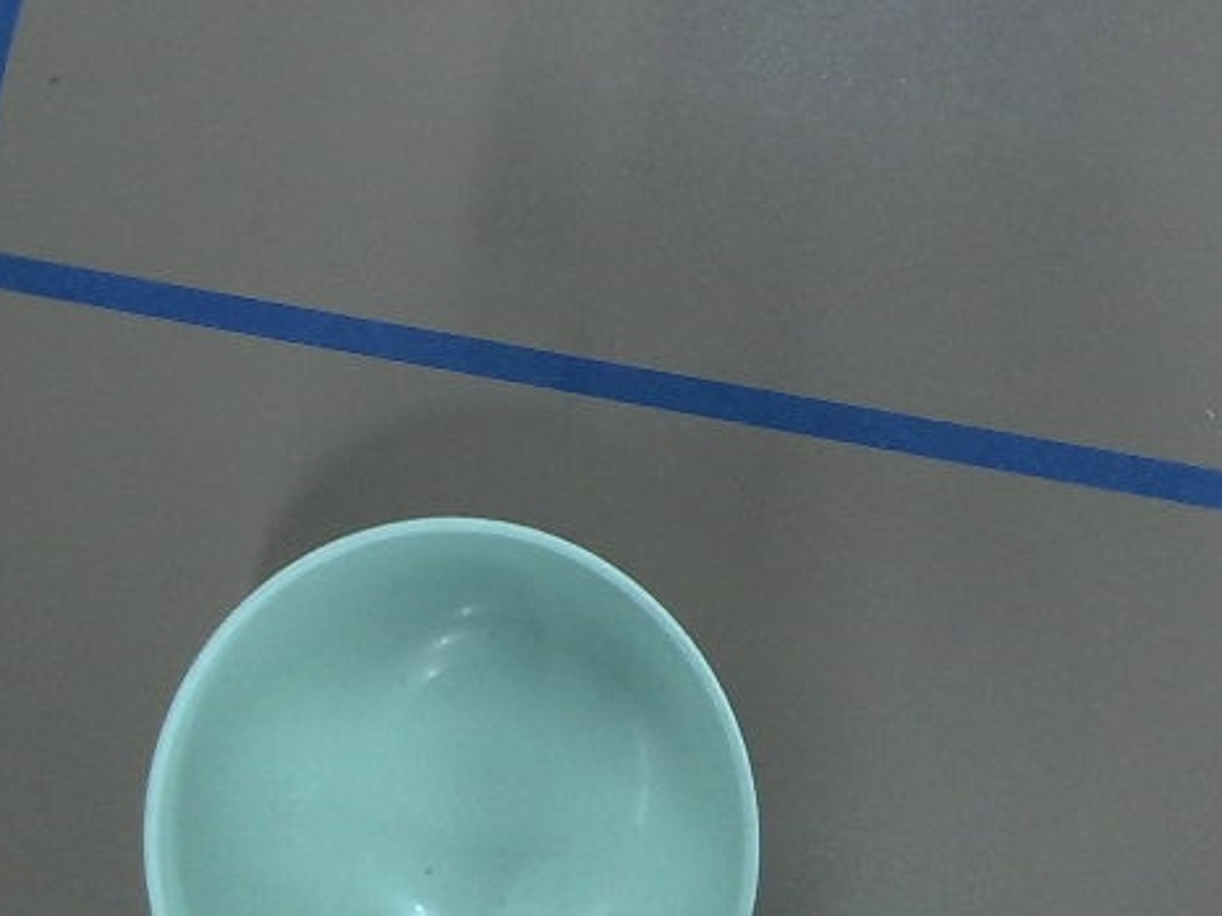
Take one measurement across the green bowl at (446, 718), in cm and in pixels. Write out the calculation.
Real span ≈ 12.5 cm
Edges: (168, 717), (733, 717)
Span in pixels = 733 - 168 = 565 px
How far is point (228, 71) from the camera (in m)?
0.34
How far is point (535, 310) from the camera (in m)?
0.33
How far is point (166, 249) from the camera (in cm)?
33.7
